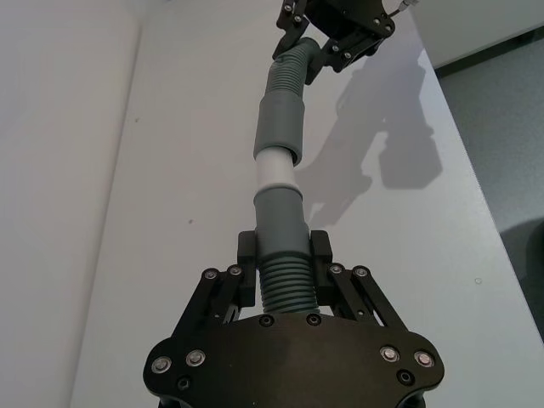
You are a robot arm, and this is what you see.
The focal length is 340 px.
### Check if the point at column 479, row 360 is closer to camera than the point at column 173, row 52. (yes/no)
yes

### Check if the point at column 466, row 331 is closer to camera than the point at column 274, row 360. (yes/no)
no

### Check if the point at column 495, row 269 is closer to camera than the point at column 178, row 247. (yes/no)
yes

